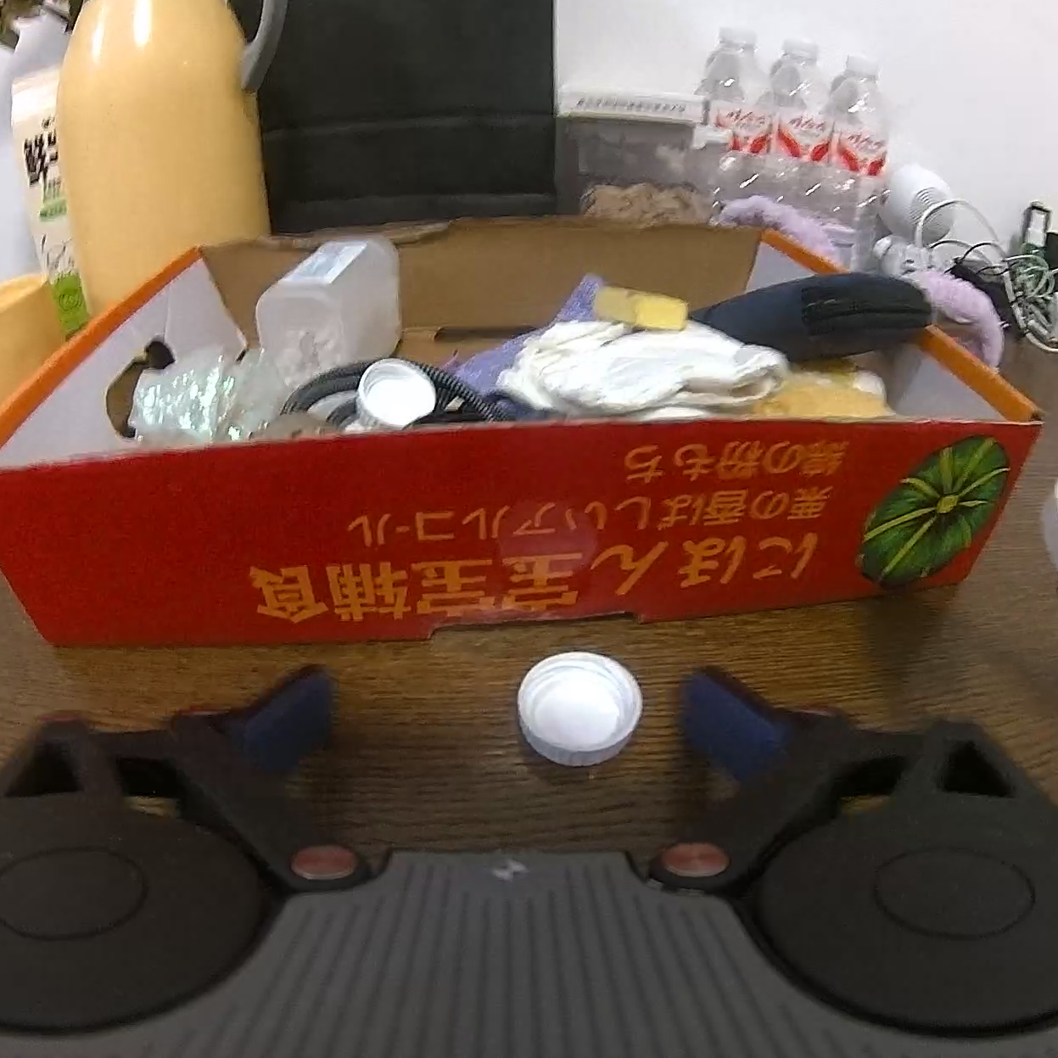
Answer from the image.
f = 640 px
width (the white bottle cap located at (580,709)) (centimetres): 3
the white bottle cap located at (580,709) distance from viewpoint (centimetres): 15
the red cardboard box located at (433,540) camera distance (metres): 0.15
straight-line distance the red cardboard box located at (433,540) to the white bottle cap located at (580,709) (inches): 2
